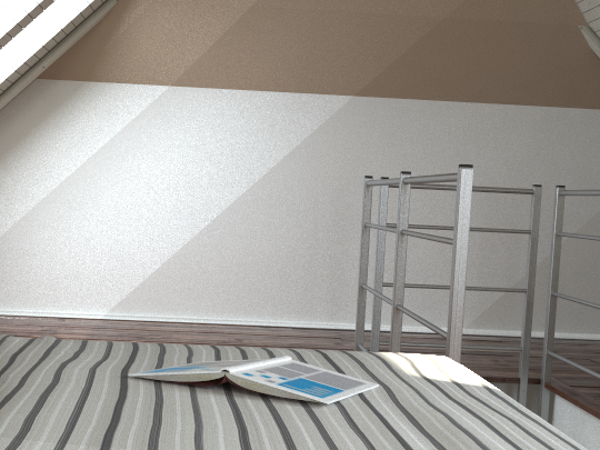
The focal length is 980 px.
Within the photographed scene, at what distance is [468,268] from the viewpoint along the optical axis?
18.2 ft

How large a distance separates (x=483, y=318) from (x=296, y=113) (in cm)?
156

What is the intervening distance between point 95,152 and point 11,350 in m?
4.00

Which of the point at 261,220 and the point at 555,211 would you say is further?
the point at 261,220

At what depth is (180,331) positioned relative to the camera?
5.03m

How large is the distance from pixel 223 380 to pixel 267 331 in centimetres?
397

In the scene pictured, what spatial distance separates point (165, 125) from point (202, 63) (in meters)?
0.39

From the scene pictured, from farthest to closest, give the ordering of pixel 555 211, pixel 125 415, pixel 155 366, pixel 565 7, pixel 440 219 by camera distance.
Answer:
pixel 440 219 → pixel 565 7 → pixel 555 211 → pixel 155 366 → pixel 125 415

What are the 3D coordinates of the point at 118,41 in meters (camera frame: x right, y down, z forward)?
(-0.96, -0.96, 5.18)

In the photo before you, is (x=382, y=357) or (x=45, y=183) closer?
(x=382, y=357)

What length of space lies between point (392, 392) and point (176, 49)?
4133 mm

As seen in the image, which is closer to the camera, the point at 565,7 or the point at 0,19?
the point at 0,19

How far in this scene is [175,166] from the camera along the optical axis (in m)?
5.38

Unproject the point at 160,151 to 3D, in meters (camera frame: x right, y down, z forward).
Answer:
(-0.77, -0.40, 5.36)

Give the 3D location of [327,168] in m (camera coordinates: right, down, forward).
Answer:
(0.15, -0.31, 5.45)

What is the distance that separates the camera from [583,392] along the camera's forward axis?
12.9 ft

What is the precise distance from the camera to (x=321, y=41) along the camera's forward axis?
17.2 feet

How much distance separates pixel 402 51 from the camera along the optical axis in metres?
5.30

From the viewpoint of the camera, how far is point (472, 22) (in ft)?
17.1

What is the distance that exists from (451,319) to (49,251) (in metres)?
3.33

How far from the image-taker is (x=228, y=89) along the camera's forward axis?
539 centimetres

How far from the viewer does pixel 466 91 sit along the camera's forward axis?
547 centimetres

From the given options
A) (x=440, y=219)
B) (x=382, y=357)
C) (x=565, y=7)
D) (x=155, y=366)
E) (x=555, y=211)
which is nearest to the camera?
(x=155, y=366)
